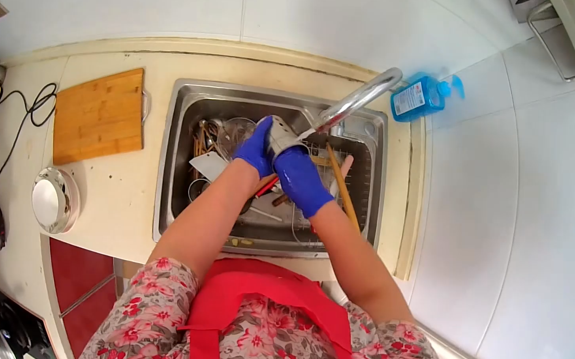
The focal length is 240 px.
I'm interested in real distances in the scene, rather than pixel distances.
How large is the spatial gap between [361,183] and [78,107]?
87.3 centimetres

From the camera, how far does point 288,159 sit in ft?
1.430

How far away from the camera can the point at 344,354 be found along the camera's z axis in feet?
0.662

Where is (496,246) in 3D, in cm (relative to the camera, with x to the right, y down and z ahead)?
(45.8, 15.0, 36.7)

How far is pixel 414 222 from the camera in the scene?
0.650m

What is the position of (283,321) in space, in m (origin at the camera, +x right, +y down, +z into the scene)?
(-0.004, 0.165, 0.247)

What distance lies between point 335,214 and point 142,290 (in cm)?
31.3

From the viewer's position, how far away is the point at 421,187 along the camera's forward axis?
0.645 metres

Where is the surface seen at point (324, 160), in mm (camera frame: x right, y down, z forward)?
(113, -58, 746)

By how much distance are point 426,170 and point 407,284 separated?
13.56 inches

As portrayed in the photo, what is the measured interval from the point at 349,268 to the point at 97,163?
0.649 m

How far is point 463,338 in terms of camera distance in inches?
14.01

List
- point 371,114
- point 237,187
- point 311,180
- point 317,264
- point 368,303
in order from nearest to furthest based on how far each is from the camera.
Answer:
1. point 368,303
2. point 237,187
3. point 311,180
4. point 317,264
5. point 371,114

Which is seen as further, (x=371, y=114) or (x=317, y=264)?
(x=371, y=114)

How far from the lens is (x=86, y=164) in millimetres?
496

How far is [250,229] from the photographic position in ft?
2.558

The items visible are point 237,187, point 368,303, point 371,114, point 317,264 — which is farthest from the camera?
point 371,114

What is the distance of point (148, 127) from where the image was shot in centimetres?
54.1

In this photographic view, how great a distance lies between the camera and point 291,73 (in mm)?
634

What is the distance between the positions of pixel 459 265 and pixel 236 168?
0.566 meters

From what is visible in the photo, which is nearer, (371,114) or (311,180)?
(311,180)

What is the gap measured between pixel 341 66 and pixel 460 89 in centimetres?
33.1
